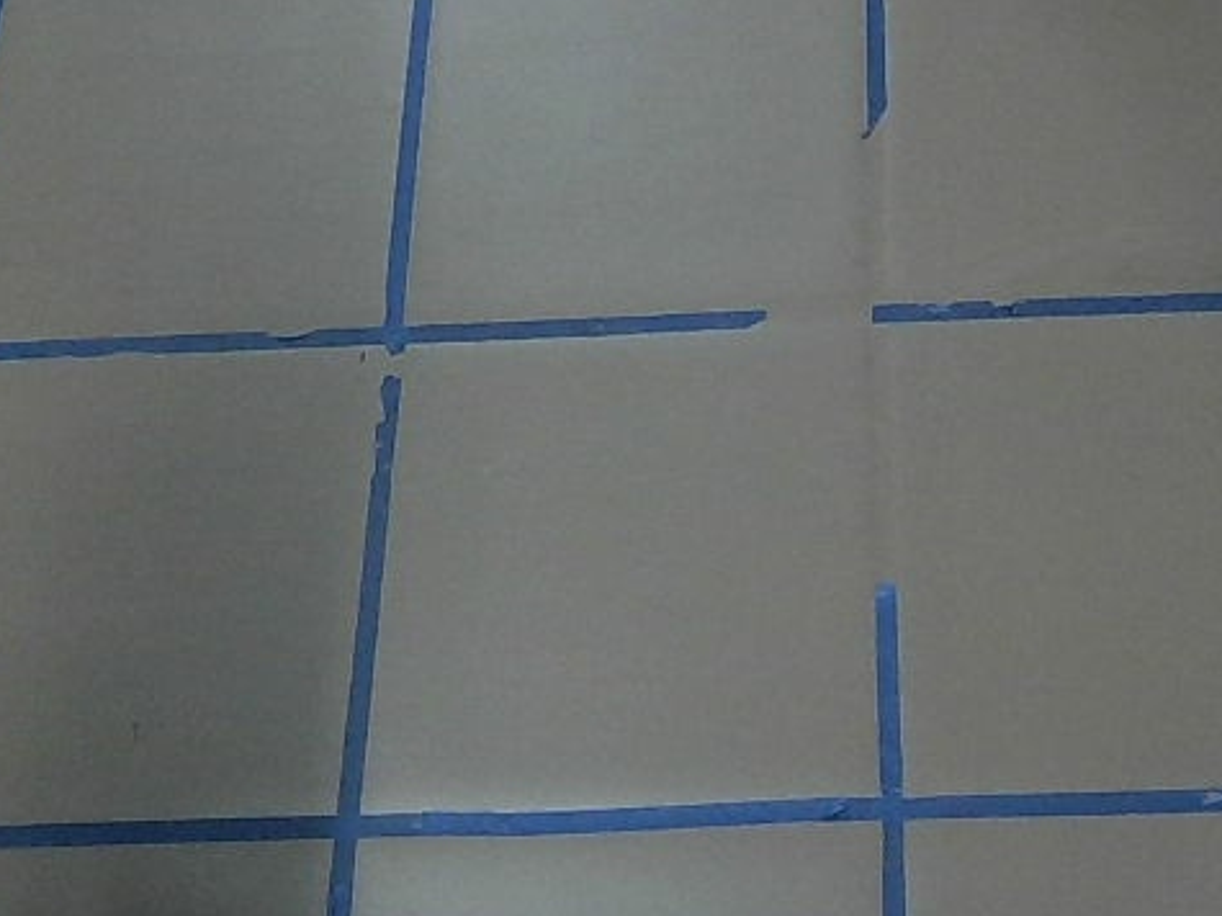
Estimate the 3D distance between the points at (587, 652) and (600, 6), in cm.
35.4
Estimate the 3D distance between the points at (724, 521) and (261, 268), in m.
0.278
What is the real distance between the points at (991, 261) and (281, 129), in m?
0.381
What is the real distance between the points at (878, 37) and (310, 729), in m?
0.446
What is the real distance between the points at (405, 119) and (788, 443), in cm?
27.8
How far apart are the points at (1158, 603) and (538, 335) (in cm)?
32.8
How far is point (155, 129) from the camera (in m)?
0.951
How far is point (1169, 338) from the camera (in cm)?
87.1
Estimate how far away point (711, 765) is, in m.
0.798
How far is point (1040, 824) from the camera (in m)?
0.778
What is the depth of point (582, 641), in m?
0.827
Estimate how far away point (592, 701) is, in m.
0.810
